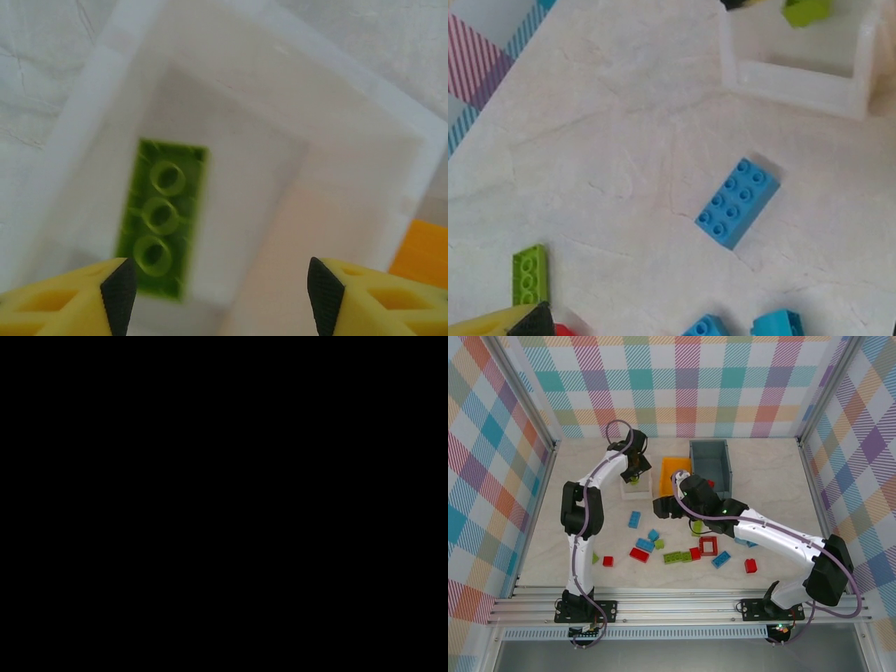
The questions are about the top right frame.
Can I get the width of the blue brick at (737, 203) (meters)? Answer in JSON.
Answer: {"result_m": 0.04}
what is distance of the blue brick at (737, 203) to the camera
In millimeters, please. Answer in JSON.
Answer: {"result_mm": 337}
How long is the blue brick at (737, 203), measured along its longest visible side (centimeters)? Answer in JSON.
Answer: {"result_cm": 6}
